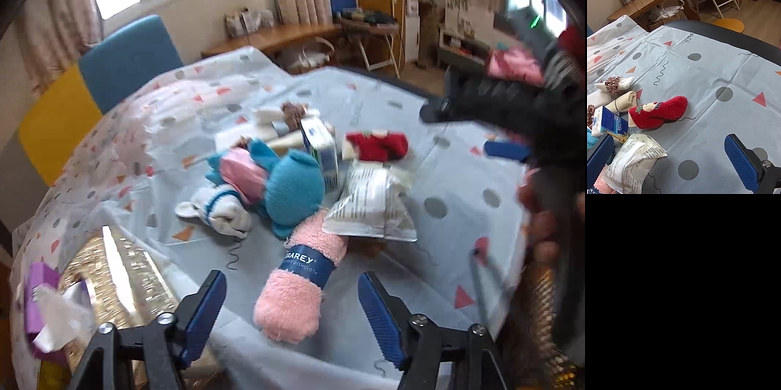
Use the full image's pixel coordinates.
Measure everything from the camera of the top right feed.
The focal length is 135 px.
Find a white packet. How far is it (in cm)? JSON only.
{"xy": [636, 162], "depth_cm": 17.0}
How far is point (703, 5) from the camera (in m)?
1.416
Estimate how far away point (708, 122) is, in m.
0.205
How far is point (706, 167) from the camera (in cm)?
16.7
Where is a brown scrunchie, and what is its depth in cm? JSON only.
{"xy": [613, 83], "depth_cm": 28.5}
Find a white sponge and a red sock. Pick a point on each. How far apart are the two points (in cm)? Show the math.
White sponge: at (595, 99), depth ~ 32.6 cm
Red sock: at (658, 110), depth ~ 21.3 cm
Difference across the image ~ 18.3 cm
Depth difference = 32.6 - 21.3 = 11.3 cm
Distance = sqrt(difference across the image**2 + depth difference**2) = sqrt(18.3**2 + 11.3**2) = 21.5 cm
